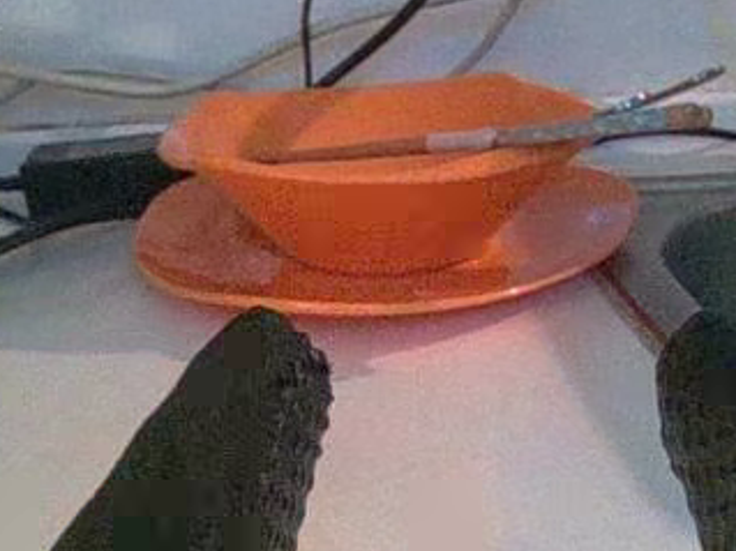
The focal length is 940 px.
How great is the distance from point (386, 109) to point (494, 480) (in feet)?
0.894

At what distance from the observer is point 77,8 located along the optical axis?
543mm

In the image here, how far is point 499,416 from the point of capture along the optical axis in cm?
28.5

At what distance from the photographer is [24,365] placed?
0.342 m

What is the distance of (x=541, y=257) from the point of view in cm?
40.0

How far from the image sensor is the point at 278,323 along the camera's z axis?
10.1 cm

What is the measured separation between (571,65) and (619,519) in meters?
0.393

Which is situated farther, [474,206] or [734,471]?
[474,206]

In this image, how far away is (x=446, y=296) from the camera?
13.92 inches

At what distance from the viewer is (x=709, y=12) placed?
559mm

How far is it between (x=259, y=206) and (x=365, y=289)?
0.169 feet

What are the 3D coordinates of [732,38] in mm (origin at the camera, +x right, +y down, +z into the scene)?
(223, -145, 565)

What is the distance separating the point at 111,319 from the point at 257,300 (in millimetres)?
66

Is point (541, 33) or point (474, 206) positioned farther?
point (541, 33)

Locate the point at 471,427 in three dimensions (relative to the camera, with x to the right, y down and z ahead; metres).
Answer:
(0.031, 0.045, 0.278)

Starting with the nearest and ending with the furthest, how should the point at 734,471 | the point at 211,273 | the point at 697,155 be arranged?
the point at 734,471 → the point at 211,273 → the point at 697,155

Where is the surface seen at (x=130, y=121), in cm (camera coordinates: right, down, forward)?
(-13.8, -9.0, 55.7)

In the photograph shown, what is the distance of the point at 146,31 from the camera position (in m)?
0.549

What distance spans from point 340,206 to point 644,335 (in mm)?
121

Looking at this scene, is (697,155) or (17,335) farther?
(697,155)

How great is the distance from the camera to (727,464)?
8.4cm

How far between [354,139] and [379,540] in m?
0.276

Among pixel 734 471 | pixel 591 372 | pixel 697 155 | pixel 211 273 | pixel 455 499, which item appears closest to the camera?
pixel 734 471
